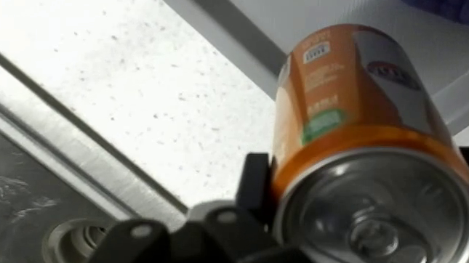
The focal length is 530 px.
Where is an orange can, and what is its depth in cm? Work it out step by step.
Position in the image: (374, 157)
Endpoints: (273, 160), (464, 160)
Size in the image = 464 - 273 = 191 px
Physical size ≈ 5.0 cm
Depth = focal length × physical size / size in the image = 530 × 5.0 / 191 = 13.9 cm
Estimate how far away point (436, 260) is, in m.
0.141
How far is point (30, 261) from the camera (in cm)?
58.4
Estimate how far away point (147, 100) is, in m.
0.323
